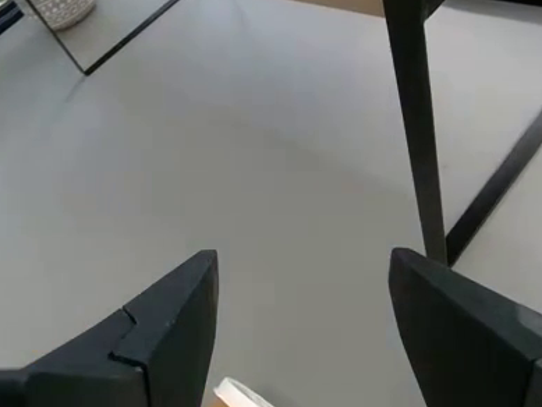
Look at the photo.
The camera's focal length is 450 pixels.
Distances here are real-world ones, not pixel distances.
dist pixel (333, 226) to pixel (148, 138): 185 millimeters
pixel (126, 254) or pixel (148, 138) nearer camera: pixel (126, 254)
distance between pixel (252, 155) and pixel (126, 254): 107 millimeters
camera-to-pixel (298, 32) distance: 383 millimeters
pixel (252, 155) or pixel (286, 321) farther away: pixel (252, 155)
